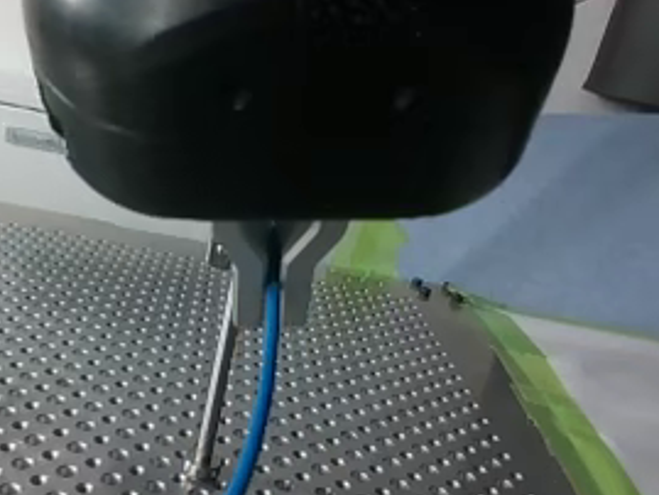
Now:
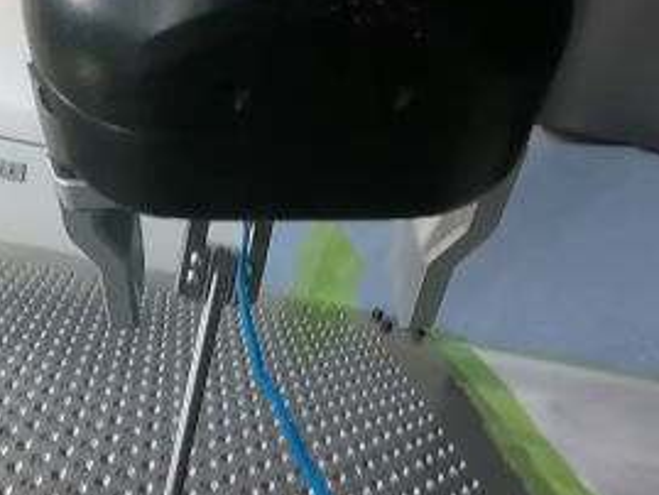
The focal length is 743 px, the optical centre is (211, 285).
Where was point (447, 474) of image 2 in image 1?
[468, 428]
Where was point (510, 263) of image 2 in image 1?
[556, 232]
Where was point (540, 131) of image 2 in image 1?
[594, 102]
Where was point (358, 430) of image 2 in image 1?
[387, 388]
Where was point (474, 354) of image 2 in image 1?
[511, 320]
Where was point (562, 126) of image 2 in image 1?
[617, 94]
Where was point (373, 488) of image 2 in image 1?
[395, 439]
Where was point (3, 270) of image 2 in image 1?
[60, 241]
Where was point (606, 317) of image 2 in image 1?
[652, 285]
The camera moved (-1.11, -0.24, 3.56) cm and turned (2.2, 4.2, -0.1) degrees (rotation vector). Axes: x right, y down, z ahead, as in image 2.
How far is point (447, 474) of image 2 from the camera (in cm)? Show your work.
Same point in image 1: (468, 428)
Lens distortion: small
With the camera's turn undone = (468, 428) rotated by (-2.2, -4.2, 0.1) degrees = (410, 455)
Disparity in x = 410 - 447 = -37 px
Pixels from centre = 410 - 211 = 199 px
Depth = (focal length * move right - pixels from centre * move ahead) / disparity = (743 * (-1.11) - 199 * 3.56) / (-37) = (-824.73 - 708.44) / (-37) = -1533.17 / (-37) = 41.4 cm
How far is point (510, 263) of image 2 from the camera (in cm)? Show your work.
Same point in image 1: (556, 232)
Lens distortion: small
With the camera's turn undone = (556, 232) rotated by (-2.2, -4.2, 0.1) degrees = (491, 262)
Disparity in x = 491 - 510 = -19 px
Pixels from centre = 491 - 211 = 280 px
Depth = (focal length * move right - pixels from centre * move ahead) / disparity = (743 * (-1.11) - 280 * 3.56) / (-19) = (-824.73 - 996.8) / (-19) = -1821.53 / (-19) = 95.9 cm
